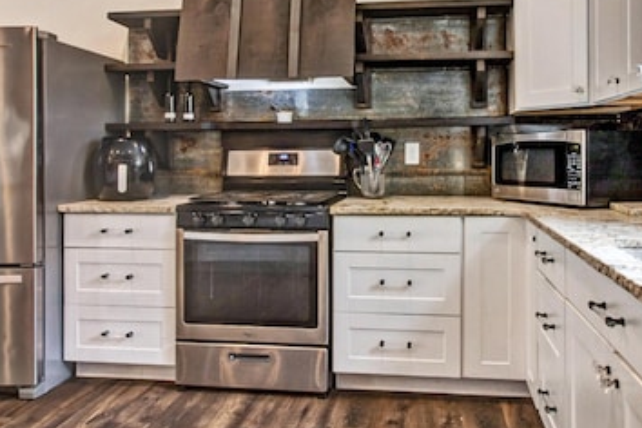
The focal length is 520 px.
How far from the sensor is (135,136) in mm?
3000

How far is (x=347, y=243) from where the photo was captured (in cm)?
244

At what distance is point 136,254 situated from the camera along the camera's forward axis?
8.80ft

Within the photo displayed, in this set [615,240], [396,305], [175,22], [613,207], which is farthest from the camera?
[175,22]

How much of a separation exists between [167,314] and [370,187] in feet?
3.87

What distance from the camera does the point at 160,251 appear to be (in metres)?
2.65

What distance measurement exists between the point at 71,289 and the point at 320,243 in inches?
50.9

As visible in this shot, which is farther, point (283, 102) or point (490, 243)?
point (283, 102)

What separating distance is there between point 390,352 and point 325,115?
136 centimetres

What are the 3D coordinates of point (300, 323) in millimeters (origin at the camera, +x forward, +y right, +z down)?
(2494, -83, 496)

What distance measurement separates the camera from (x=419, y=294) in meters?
2.39

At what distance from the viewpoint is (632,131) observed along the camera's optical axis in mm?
2148

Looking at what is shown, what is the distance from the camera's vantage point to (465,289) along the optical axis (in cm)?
235

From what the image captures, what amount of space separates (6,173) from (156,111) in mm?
902

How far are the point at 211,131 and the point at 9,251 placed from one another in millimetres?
1156

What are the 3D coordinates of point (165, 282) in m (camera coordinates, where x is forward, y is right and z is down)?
(2.66, -0.74, 0.31)

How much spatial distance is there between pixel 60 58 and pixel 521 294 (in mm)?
2485

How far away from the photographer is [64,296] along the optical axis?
279 centimetres

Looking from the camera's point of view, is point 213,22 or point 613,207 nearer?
point 613,207

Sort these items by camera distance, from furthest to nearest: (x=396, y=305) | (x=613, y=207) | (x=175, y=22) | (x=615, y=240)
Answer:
(x=175, y=22)
(x=396, y=305)
(x=613, y=207)
(x=615, y=240)

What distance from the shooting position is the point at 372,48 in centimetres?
287

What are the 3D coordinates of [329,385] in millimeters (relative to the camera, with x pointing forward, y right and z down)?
(2528, 52, 786)

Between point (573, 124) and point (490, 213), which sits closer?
point (490, 213)
